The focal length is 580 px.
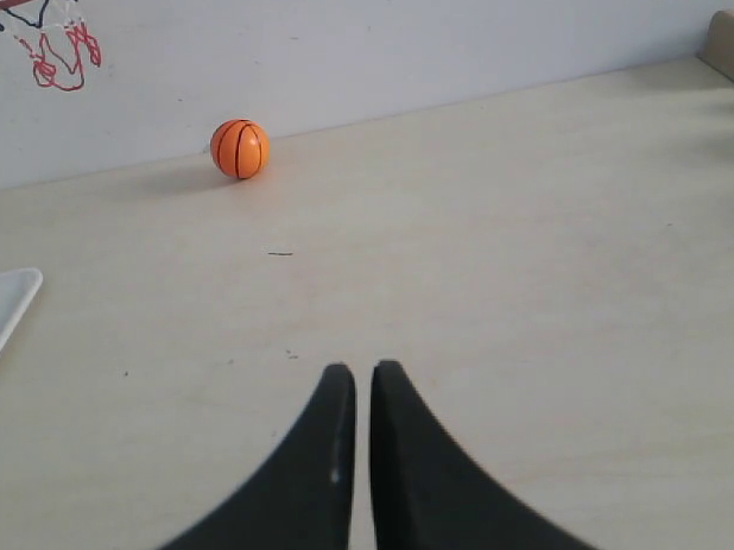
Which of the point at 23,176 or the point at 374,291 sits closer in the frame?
the point at 374,291

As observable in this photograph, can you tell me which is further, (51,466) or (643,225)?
(643,225)

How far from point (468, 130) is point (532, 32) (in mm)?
130

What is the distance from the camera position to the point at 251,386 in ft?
1.19

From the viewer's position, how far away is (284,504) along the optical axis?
0.07m

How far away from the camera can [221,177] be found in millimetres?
612

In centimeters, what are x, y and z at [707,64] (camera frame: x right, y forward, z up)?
(35.9, 61.6, 22.2)

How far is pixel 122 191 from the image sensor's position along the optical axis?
63.3cm

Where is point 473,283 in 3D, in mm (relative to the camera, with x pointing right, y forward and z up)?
(72, 400, -6)

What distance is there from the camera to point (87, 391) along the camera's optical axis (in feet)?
1.27

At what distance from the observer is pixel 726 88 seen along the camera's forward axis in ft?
1.86

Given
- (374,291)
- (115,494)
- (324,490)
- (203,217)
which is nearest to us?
(324,490)

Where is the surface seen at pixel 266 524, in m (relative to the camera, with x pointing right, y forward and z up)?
(-0.011, 0.066, -0.027)

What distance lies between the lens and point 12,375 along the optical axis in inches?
16.39

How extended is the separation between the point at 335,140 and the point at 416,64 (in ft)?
0.39

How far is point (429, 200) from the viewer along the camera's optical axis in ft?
1.63

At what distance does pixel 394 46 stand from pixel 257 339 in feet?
1.23

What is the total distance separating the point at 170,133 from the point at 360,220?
1.002 feet

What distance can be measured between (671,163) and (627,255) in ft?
0.43

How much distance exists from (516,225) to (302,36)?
324mm

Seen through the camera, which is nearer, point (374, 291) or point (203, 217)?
point (374, 291)

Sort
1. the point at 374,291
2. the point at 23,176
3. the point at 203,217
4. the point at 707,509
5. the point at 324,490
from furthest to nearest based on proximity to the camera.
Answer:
the point at 23,176 > the point at 203,217 > the point at 374,291 > the point at 707,509 > the point at 324,490

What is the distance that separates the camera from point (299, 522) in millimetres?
66
